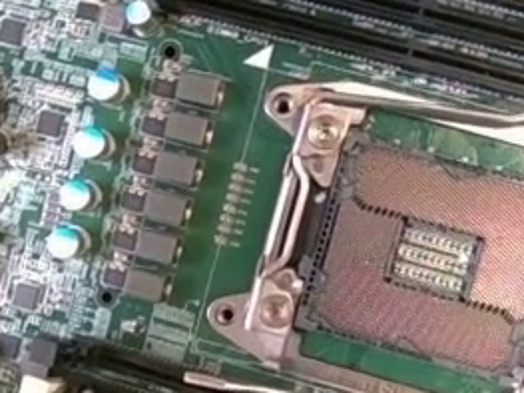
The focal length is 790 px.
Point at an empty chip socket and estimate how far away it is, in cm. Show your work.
Position in the image: (433, 252)
Opposite edges: (407, 351), (453, 163)
Apparent span = √((453 − 407)² + (351 − 163)²) = 194 px
Actual span ≈ 4.8 cm
Depth = focal length × actual span / apparent span = 790 × 4.8 / 194 = 19.5 cm
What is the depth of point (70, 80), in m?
0.206
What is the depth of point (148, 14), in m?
0.194
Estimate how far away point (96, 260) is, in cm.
20.8
